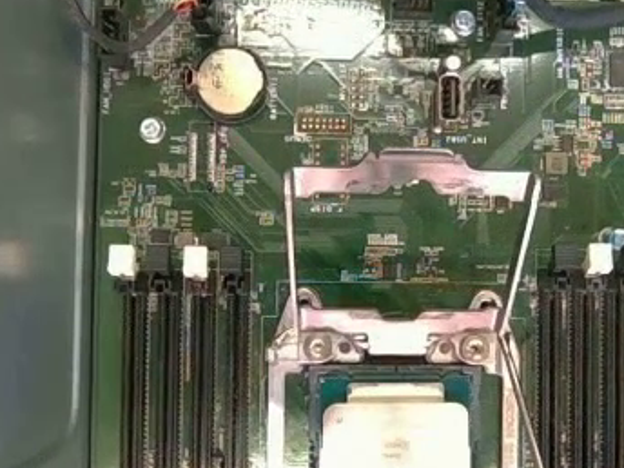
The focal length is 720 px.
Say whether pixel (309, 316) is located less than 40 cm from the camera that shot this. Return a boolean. true
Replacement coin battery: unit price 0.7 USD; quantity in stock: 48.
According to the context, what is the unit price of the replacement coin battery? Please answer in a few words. 0.7 USD
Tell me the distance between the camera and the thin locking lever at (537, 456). 20.9 cm
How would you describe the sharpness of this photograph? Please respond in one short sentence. The image is somewhat soft, and the small printed text is difficult to read.
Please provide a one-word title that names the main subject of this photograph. Motherboard
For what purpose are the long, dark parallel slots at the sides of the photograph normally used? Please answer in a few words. Holding memory modules
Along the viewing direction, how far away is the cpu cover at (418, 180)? 21.3 cm
